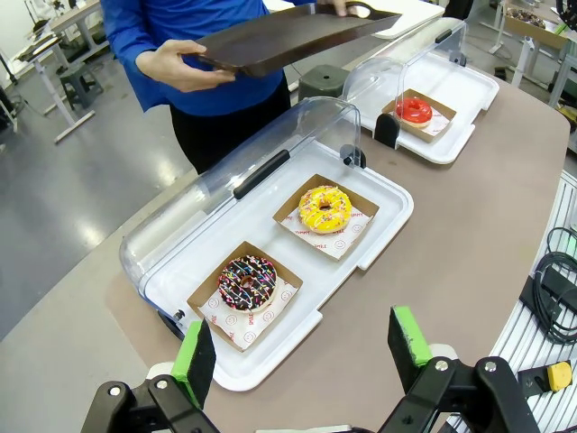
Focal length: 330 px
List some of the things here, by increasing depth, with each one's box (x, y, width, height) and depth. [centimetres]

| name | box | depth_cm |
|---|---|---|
| clear plastic cover | [120, 97, 242, 219] | 47.7 |
| chocolate sprinkle donut | [218, 255, 59, 56] | 49.5 |
| cardboard box | [188, 241, 115, 110] | 51.8 |
| black cable | [533, 227, 44, 118] | 51.8 |
| white plastic tray | [142, 142, 271, 250] | 54.9 |
| cardboard box | [273, 174, 106, 86] | 56.9 |
| yellow donut | [298, 186, 54, 48] | 57.5 |
| clear plastic cover | [343, 18, 123, 112] | 59.3 |
| red donut | [396, 97, 37, 31] | 68.6 |
| cardboard box | [382, 88, 74, 55] | 70.0 |
| white plastic tray | [348, 53, 151, 111] | 76.6 |
| gray stool | [298, 65, 51, 36] | 176.3 |
| gray stool | [60, 64, 44, 46] | 259.8 |

